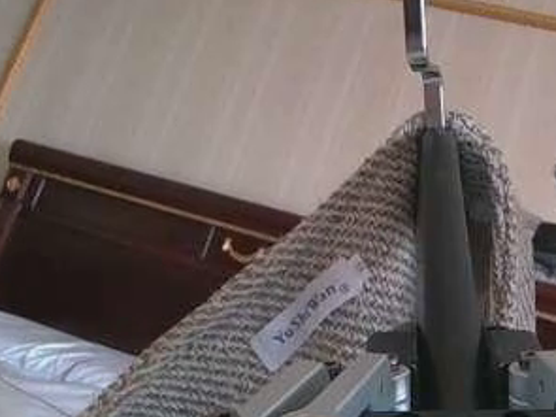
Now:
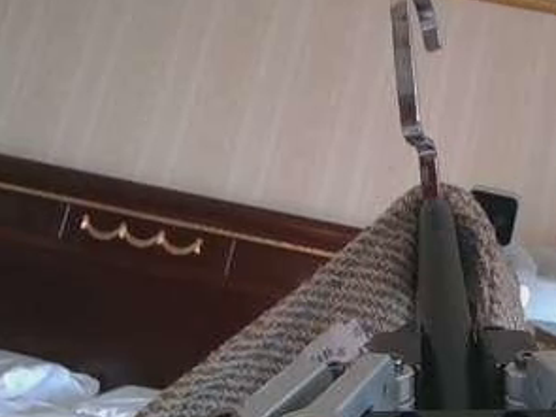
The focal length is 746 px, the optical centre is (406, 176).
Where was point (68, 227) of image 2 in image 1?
[212, 248]
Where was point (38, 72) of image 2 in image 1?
[194, 103]
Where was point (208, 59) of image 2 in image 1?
[349, 95]
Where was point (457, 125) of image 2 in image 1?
out of view
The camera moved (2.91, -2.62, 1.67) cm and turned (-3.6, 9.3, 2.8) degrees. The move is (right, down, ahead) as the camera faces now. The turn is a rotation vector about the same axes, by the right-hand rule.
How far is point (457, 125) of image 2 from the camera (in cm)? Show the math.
Same point in image 1: out of view, so can't triangulate
Depth ≈ 216.3 cm
